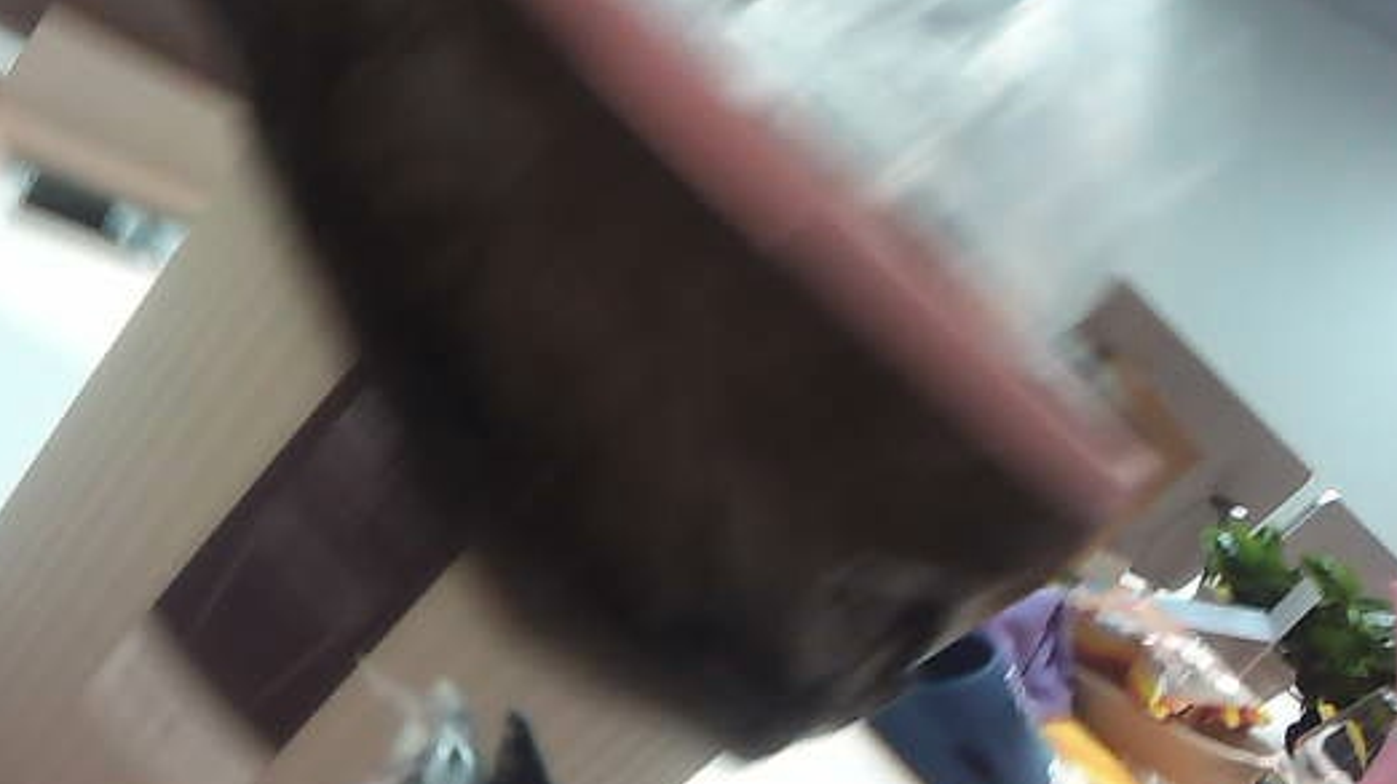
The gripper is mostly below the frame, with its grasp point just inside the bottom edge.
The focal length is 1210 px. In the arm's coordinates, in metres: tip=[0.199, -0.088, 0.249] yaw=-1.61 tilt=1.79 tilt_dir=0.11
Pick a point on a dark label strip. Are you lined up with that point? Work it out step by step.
Dark label strip: pixel (306, 563)
Where the gripper would land if it went straight down: below the image
Offset right in the image ≈ -0.006 m
Offset up in the image ≈ 0.157 m
Image right, in the arm's axes = (cos(yaw), sin(yaw)) = (cos(-1.61), sin(-1.61)) = (-0.039, -0.999)
Image up, in the arm's axes = (-sin(yaw), cos(yaw)) = (0.999, -0.039)
Move = offset right · image right + offset up · image up = -0.006 · (-0.039, -0.999) + 0.157 · (0.999, -0.039) = (0.157, 0.000) m
New position = tip + move = (0.199, -0.088) + (0.157, 0.000) = (0.356, -0.088) m
Distance to move = √(0.157² + 0.000²) = 0.157 m
Lined up (within 0.02 m)? 0.157 ≥ 0.02, so no
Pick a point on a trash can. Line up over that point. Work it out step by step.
Trash can: pixel (65, 587)
Where the gripper would land if it went straight down: below the image
Offset right in the image ≈ -0.047 m
Offset up in the image ≈ 0.187 m
Image right, in the arm's axes = (cos(yaw), sin(yaw)) = (cos(-1.61), sin(-1.61)) = (-0.039, -0.999)
Image up, in the arm's axes = (-sin(yaw), cos(yaw)) = (0.999, -0.039)
Move = offset right · image right + offset up · image up = -0.047 · (-0.039, -0.999) + 0.187 · (0.999, -0.039) = (0.189, 0.040) m
New position = tip + move = (0.199, -0.088) + (0.189, 0.040) = (0.388, -0.048) m
Distance to move = √(0.189² + 0.040²) = 0.193 m
Lined up before moving (within 0.02 m)? 0.193 ≥ 0.02, so no
